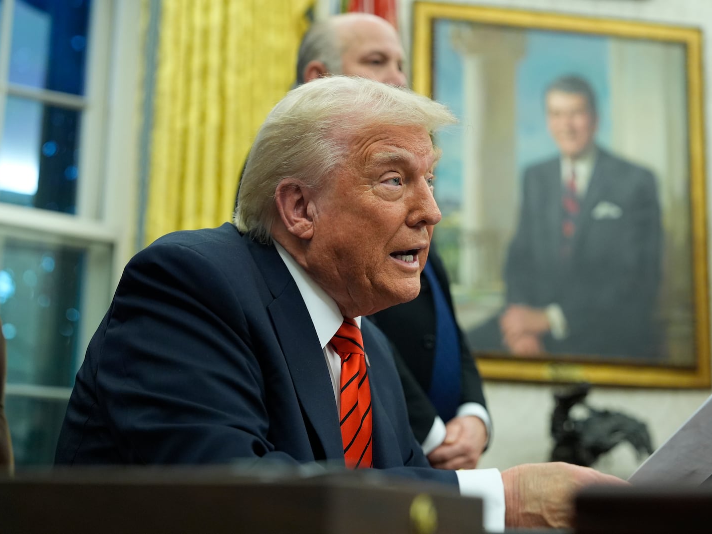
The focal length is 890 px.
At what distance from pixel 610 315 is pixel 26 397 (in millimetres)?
3104

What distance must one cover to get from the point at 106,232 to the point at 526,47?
264cm

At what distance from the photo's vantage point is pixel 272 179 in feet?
6.20

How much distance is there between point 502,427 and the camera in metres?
4.81

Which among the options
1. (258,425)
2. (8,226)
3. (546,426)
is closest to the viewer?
(258,425)

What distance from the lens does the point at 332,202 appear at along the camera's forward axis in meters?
1.84

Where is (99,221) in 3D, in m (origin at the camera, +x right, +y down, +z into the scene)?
(-1.26, -0.22, 4.38)

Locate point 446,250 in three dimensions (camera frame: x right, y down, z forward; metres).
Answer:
(0.51, -0.09, 5.00)

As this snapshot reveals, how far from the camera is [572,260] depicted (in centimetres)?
506

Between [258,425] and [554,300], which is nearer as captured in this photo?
[258,425]

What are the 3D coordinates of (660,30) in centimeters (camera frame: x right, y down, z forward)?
(183, -142, 534)

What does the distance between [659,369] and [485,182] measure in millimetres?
1432

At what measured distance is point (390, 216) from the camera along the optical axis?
5.98 feet

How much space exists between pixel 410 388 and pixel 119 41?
9.61ft

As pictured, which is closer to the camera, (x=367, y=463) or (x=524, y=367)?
(x=367, y=463)

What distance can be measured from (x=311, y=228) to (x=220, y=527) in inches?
40.7

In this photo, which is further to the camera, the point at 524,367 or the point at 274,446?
the point at 524,367

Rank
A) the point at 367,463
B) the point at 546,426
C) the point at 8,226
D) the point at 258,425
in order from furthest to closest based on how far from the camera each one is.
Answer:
the point at 546,426 > the point at 8,226 > the point at 367,463 > the point at 258,425

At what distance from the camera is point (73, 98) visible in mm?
4394

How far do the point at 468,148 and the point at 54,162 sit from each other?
2.27 m

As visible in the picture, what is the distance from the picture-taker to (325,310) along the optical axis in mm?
1822

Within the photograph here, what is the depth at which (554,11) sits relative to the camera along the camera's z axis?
5.27m

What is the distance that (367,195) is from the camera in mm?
1827
